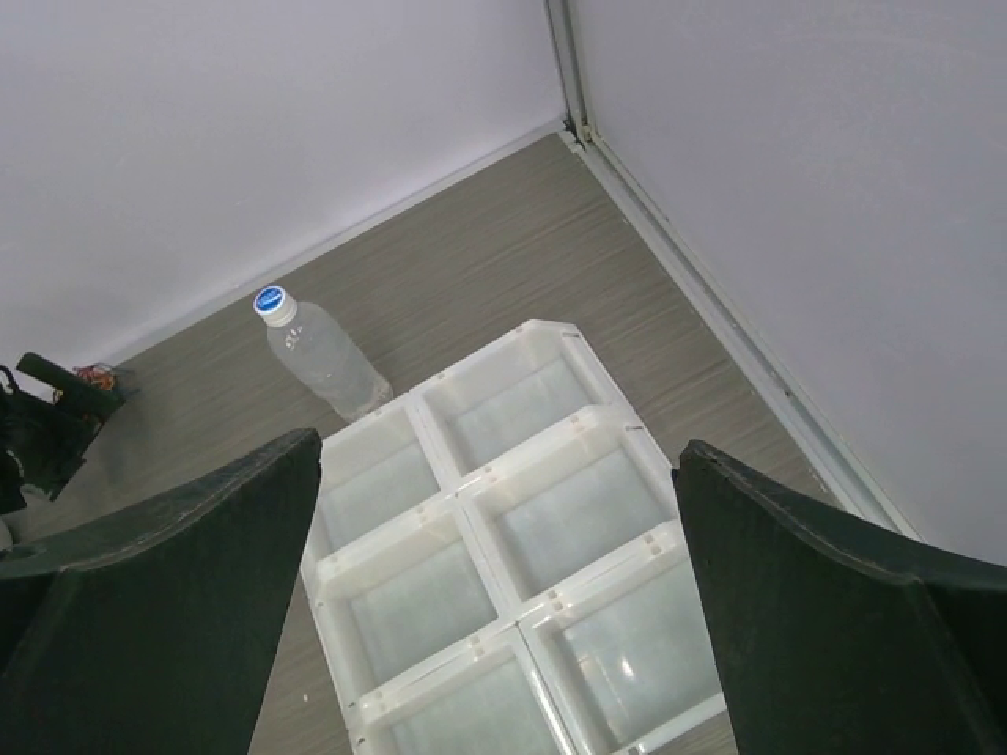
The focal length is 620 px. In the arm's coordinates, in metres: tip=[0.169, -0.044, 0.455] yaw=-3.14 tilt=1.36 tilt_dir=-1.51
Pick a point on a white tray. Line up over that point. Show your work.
White tray: pixel (620, 644)
Where the gripper would land: (640, 627)
Gap right in the image: about -0.018 m
Gap up in the image: about -0.013 m
Image right, in the arm's axes = (cos(yaw), sin(yaw)) = (cos(-3.14), sin(-3.14)) = (-1.000, -0.002)
Image up, in the arm's axes = (-sin(yaw), cos(yaw)) = (0.002, -1.000)
Move = gap right * image right + gap up * image up = -0.018 * (-1.000, -0.002) + (-0.013) * (0.002, -1.000) = (0.018, 0.013) m
Goal = tip + move = (0.169, -0.044) + (0.018, 0.013) = (0.187, -0.031) m
Length of the move = sqrt(0.018^2 + 0.013^2) = 0.022 m
Lined up before the move (within 0.02 m)? 0.022 >= 0.02, so no
